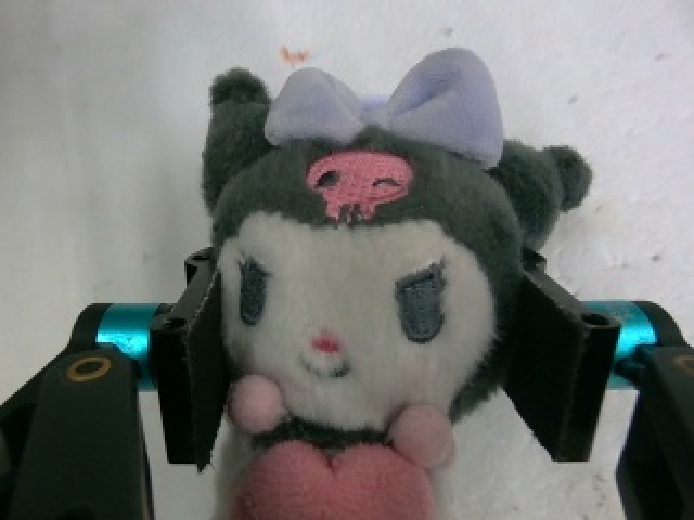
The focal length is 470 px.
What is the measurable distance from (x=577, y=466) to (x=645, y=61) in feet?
0.412

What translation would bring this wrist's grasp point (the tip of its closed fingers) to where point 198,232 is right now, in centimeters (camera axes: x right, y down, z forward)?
(-4.7, -1.5, 3.5)

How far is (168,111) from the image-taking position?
6.42 inches

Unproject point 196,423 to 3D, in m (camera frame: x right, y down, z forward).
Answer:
(-0.022, 0.023, 0.066)

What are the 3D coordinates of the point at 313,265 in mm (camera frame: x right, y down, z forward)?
(-4, 1, 61)

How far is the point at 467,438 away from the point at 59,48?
0.200m

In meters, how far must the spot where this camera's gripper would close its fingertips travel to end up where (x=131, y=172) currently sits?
0.093

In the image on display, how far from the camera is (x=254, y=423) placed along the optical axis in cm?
6.0

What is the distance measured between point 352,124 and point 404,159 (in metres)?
0.012

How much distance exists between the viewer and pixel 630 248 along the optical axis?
0.453ft

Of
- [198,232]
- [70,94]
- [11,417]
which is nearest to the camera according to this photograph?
[11,417]

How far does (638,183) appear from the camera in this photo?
5.68 inches

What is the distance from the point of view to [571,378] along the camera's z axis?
7.1 centimetres

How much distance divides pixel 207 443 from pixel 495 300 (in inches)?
1.86

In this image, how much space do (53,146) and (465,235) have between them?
0.528 ft

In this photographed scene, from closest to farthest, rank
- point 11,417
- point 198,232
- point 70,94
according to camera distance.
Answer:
point 11,417
point 198,232
point 70,94

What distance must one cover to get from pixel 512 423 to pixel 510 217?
0.244ft

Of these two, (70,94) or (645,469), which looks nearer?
(645,469)

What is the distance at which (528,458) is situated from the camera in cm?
12.3

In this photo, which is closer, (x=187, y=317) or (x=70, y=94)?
(x=187, y=317)

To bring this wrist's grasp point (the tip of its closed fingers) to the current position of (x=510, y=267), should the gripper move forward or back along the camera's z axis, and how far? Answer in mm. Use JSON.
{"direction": "back", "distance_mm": 40}

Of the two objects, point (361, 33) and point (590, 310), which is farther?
point (361, 33)

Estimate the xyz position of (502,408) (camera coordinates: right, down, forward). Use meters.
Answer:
(0.040, 0.039, 0.127)

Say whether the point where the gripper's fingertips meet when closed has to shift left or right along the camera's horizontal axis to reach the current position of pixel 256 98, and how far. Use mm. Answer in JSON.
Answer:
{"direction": "left", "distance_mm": 20}

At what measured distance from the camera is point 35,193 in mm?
156

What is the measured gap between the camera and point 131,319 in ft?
0.227

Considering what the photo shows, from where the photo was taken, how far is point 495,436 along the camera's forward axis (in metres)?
0.125
